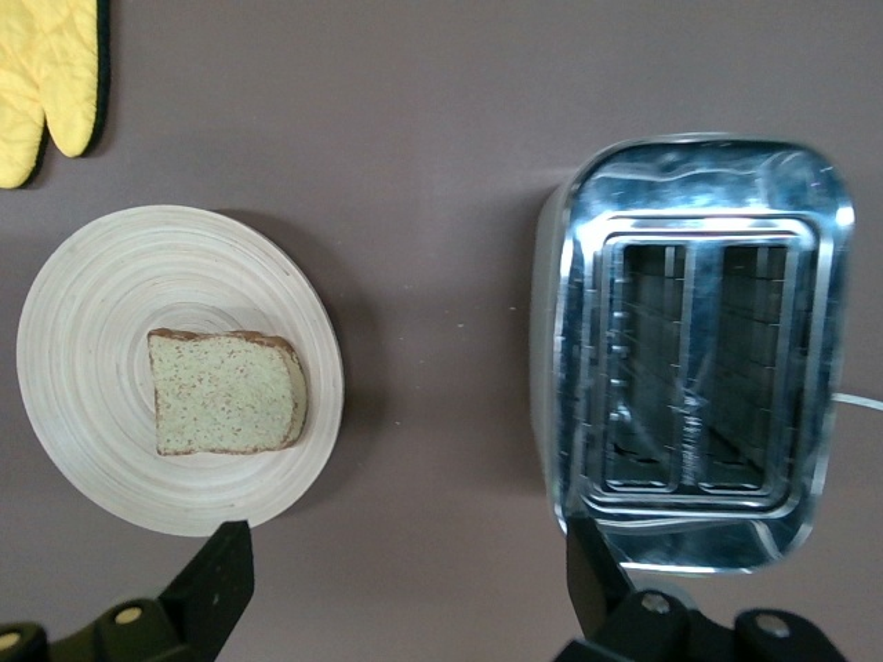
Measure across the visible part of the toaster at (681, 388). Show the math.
Real span ≈ 24.3 cm
Edge pixels: (666, 570), (703, 136)
Apparent span = √((703 − 666)² + (570 − 136)²) = 436 px
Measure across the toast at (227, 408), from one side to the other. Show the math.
Real span ≈ 10.8 cm
Edge pixels: (227, 334), (227, 453)
Apparent span = 453 − 334 = 119 px
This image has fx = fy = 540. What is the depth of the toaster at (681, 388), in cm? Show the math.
Depth = focal length × real span / apparent span = 540 × 24.3 / 436 = 30.1 cm
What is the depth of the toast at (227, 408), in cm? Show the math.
Depth = focal length × real span / apparent span = 540 × 10.8 / 119 = 49.0 cm
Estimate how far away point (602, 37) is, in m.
0.431
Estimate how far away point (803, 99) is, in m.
0.425
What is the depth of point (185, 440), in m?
0.487
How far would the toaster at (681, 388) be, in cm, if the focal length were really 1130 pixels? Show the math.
Depth = focal length × real span / apparent span = 1130 × 24.3 / 436 = 63.0 cm
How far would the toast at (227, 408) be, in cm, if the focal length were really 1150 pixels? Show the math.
Depth = focal length × real span / apparent span = 1150 × 10.8 / 119 = 104.4 cm
